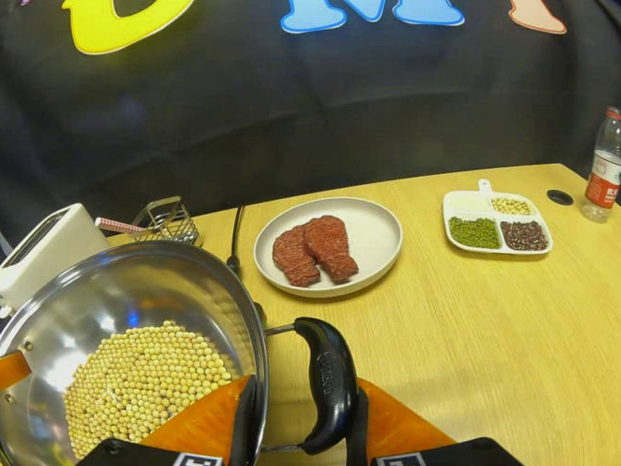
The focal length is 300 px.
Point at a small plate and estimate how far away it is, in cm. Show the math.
Position in the image: (371, 221)
Opposite edges: (254, 247), (401, 247)
Apparent size = 401 − 254 = 147 px
Physical size ≈ 20.7 cm
Distance = focal length × physical size ÷ apparent size = 300 × 20.7 ÷ 147 = 42.2 cm
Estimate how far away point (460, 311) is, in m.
0.30
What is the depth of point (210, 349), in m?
0.21
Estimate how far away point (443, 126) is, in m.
0.50
